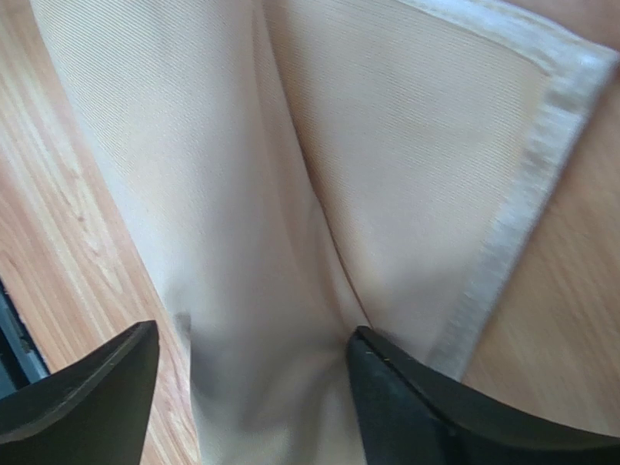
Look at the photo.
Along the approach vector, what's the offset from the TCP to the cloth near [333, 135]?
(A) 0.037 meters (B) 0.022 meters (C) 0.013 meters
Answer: (A)
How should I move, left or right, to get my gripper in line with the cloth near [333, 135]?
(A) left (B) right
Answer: (B)
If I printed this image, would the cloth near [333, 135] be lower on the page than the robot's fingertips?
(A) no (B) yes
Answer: (A)
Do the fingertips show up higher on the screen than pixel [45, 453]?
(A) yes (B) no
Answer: (A)
